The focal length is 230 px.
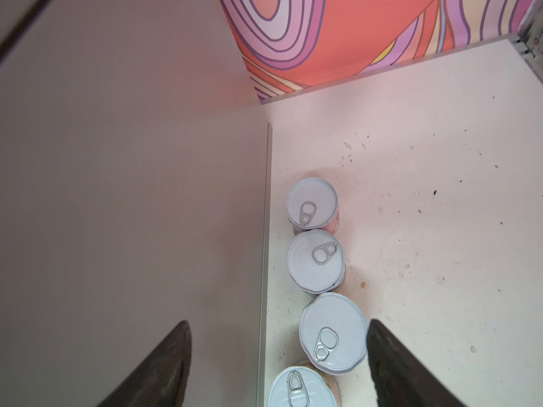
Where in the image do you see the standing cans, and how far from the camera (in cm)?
(314, 260), 28.9 cm

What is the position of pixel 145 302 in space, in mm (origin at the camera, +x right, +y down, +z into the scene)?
(-77, 57, 142)

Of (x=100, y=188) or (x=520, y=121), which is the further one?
(x=520, y=121)

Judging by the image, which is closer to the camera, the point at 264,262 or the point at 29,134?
the point at 29,134

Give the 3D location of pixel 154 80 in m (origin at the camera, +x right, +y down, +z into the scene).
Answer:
(-0.084, -0.084, 0.166)

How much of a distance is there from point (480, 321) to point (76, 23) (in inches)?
16.87

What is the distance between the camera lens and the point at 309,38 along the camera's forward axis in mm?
449

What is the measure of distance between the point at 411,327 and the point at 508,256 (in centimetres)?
14.7

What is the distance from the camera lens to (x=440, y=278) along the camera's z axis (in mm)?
290

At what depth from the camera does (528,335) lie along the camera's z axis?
246 millimetres

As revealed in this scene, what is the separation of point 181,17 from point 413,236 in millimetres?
365

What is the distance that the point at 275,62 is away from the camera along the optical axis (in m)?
0.489

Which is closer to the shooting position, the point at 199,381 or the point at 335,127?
the point at 199,381

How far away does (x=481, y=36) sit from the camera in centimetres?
43.8

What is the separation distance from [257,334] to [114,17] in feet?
1.089

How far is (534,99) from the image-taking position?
1.137ft

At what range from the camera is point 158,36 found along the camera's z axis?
175 millimetres

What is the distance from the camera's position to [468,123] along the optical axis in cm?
36.2
